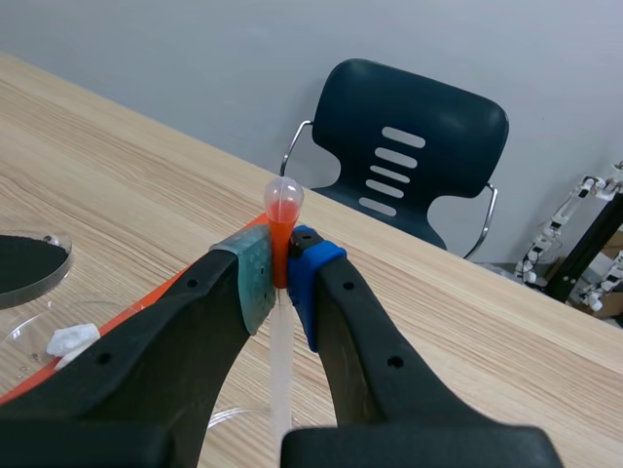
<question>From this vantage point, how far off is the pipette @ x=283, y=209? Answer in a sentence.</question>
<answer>The range from the camera to the pipette @ x=283, y=209 is 0.114 m.</answer>
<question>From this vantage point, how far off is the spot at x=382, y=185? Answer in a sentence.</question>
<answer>The range from the camera to the spot at x=382, y=185 is 1.041 m.</answer>
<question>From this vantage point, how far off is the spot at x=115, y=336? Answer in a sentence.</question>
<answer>The range from the camera to the spot at x=115, y=336 is 0.067 m.</answer>
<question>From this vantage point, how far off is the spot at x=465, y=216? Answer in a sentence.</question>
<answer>The range from the camera to the spot at x=465, y=216 is 1.400 m.</answer>
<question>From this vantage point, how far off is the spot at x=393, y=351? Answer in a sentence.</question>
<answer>The range from the camera to the spot at x=393, y=351 is 0.067 m.</answer>
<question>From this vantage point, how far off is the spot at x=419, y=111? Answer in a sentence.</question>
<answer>The range from the camera to the spot at x=419, y=111 is 0.896 m.</answer>
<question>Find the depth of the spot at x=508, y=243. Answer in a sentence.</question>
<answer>The estimated depth of the spot at x=508, y=243 from the camera is 1.582 m.</answer>
